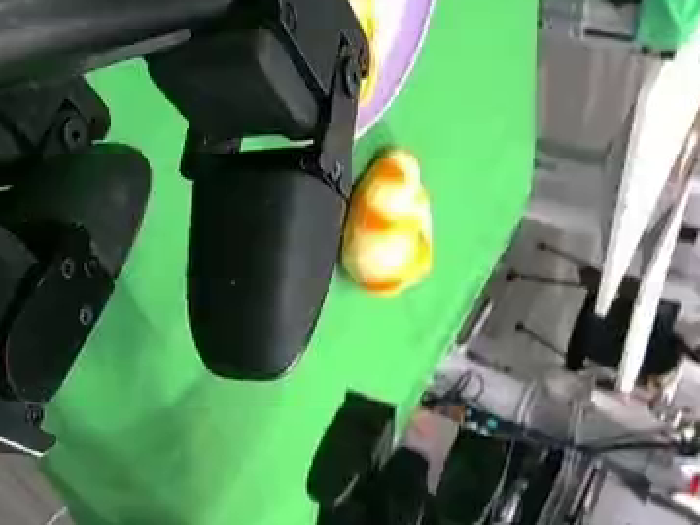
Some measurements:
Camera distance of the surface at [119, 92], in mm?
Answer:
The depth is 308 millimeters.
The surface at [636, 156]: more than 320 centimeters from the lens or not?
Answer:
no
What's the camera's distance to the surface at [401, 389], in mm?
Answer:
The depth is 756 millimeters.
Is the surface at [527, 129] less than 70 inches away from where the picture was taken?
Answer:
yes
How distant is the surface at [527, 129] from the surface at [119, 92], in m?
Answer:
Around 0.652 meters.
